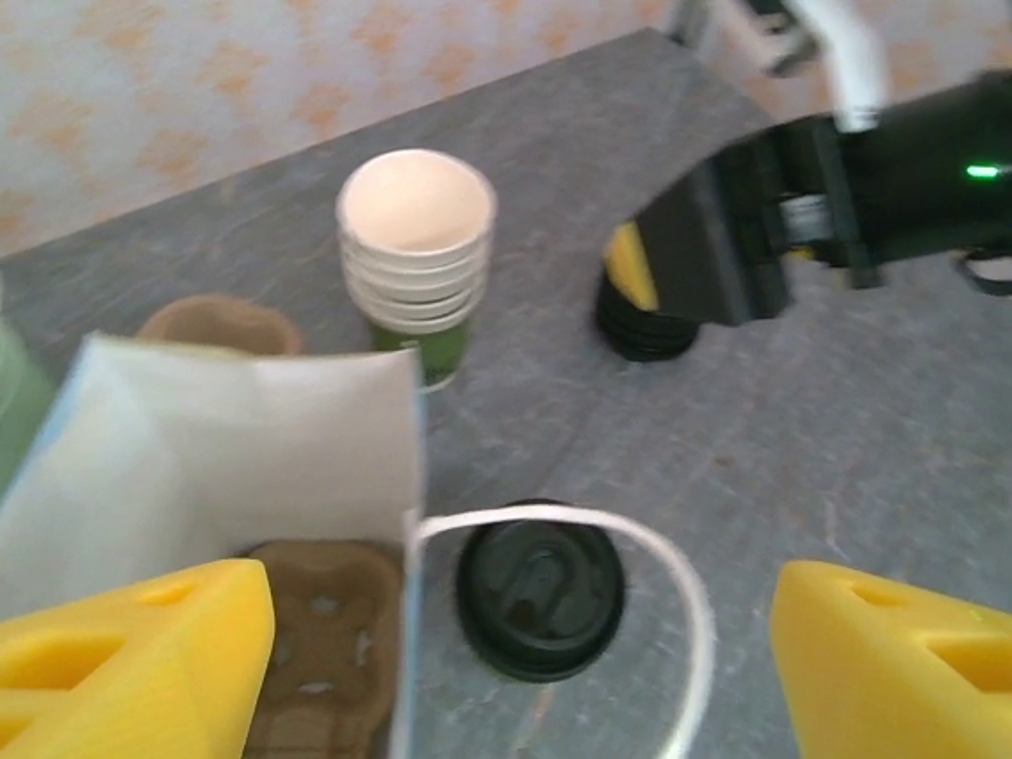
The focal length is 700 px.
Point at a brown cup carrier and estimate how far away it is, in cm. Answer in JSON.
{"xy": [202, 321], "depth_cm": 46.9}
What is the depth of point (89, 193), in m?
0.59
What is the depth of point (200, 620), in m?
0.07
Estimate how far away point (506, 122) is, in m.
0.74
